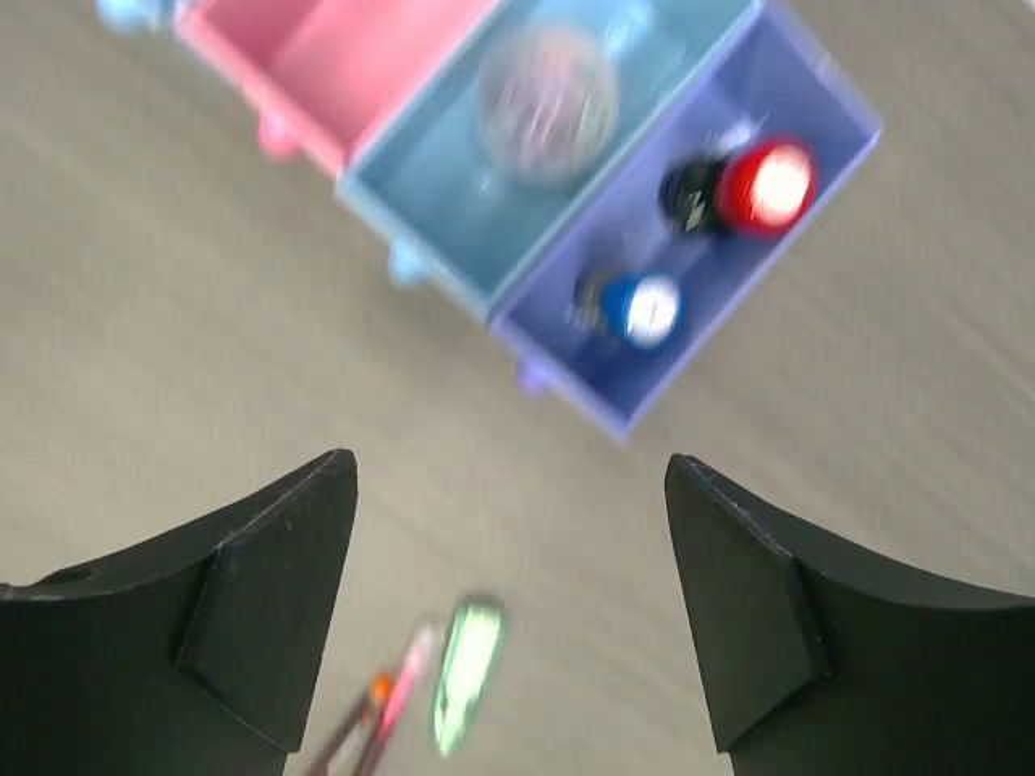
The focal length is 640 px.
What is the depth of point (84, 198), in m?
0.287
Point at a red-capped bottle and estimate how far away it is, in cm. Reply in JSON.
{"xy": [756, 193], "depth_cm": 24.6}
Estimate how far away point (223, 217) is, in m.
0.296
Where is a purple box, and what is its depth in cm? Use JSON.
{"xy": [778, 84], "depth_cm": 27.7}
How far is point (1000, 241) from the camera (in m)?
0.351
